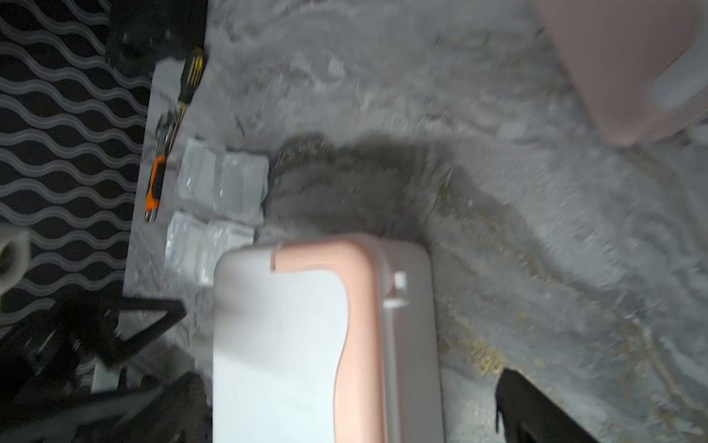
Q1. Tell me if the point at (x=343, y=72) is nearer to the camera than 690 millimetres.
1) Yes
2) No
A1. 1

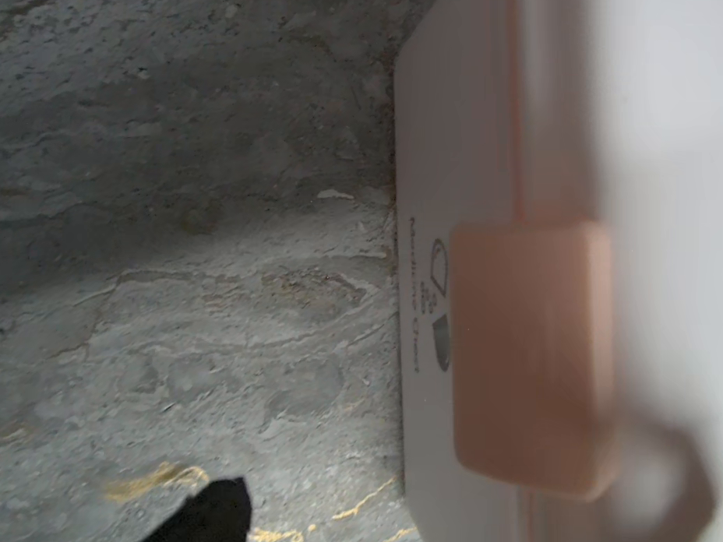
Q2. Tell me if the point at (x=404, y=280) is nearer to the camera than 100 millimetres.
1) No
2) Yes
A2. 1

